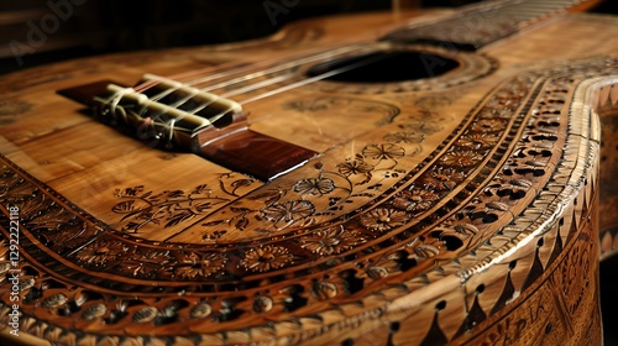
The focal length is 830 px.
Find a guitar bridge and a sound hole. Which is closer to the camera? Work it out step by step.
Guitar bridge: pixel (189, 124), depth ≈ 35.0 cm
Sound hole: pixel (385, 67), depth ≈ 50.9 cm
Compare the depths: 35.0 < 50.9
Closer to the camera: guitar bridge
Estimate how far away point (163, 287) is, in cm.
26.3
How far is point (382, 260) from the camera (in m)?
0.27
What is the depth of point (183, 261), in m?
0.27
